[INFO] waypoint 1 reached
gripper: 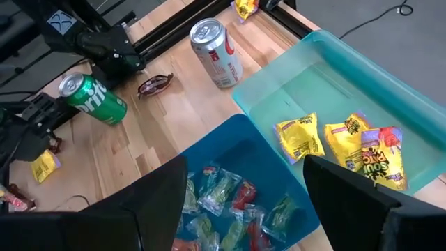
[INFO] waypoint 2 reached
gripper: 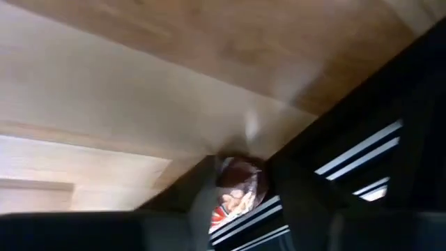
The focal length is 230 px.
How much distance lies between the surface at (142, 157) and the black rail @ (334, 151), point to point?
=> about 3 inches
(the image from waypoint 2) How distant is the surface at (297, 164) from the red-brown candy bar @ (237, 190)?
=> about 1 inch
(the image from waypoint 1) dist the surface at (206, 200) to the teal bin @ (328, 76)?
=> about 12 inches
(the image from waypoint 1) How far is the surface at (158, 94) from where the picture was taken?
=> about 20 inches
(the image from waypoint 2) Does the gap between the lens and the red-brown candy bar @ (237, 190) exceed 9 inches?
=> no
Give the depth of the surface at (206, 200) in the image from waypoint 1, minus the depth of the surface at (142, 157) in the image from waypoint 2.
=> 9 inches
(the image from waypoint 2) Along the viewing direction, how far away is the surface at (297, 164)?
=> about 4 inches
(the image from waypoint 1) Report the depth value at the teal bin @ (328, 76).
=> about 16 inches
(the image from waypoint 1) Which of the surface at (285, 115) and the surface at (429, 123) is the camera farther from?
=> the surface at (285, 115)
